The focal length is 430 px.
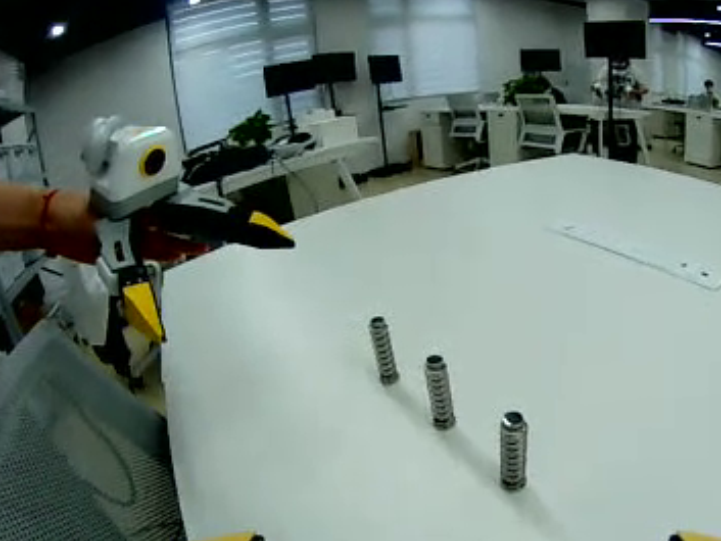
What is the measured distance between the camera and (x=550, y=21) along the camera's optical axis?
211.09 inches

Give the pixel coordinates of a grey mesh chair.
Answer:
[31,509]

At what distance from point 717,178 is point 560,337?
15.577ft

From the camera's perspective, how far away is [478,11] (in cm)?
502.0

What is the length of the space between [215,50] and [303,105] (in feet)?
4.142

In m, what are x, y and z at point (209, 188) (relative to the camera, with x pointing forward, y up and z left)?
(2.161, 0.443, 0.810)

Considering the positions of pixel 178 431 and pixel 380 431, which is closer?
pixel 380 431

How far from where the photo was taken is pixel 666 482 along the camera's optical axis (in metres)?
0.193

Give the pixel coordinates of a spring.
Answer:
(511,448)

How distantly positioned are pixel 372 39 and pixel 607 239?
16.481 ft

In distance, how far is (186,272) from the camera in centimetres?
79.7

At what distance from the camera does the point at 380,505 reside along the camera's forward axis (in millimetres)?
244

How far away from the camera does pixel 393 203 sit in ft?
2.999

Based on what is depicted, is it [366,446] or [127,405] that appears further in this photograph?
[127,405]

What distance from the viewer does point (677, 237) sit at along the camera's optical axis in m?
0.524

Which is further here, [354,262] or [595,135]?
[595,135]

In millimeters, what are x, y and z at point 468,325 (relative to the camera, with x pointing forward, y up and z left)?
(417, -55, -108)

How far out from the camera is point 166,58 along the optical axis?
13.035ft

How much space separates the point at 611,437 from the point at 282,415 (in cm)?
26.4
